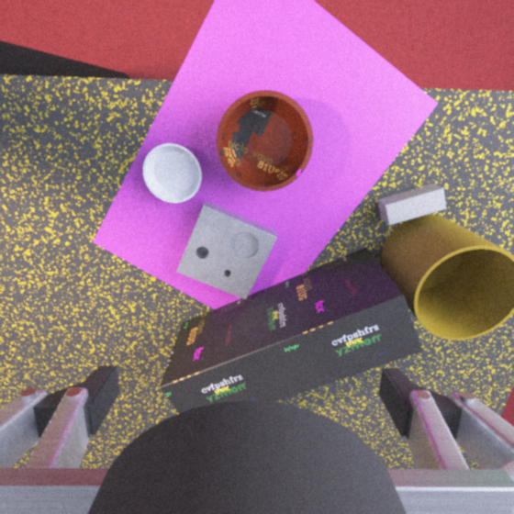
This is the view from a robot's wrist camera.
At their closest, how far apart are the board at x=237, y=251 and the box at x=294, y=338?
0.006 m
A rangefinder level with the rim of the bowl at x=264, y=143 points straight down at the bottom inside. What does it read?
0.029 m
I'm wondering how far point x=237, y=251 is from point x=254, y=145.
0.104 m
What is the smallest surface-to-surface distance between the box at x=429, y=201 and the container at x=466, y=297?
0.008 m
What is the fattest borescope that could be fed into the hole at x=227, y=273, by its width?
0.008 m
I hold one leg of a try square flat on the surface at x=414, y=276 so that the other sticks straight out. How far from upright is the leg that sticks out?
90 degrees
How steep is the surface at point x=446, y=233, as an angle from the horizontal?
89 degrees
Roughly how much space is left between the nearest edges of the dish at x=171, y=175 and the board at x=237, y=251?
0.012 m
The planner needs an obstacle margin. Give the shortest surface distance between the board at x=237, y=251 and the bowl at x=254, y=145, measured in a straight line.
0.036 m
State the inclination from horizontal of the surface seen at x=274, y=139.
0 degrees
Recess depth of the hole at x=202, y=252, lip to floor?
0.016 m
